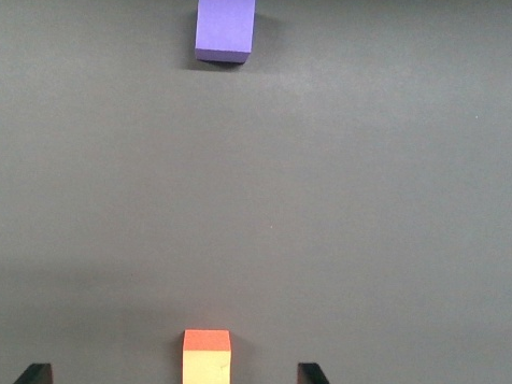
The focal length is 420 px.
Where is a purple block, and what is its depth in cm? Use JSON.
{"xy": [226, 13], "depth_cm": 44.7}
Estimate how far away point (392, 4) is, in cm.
49.4
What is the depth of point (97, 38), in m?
0.508
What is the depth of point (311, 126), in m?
0.522
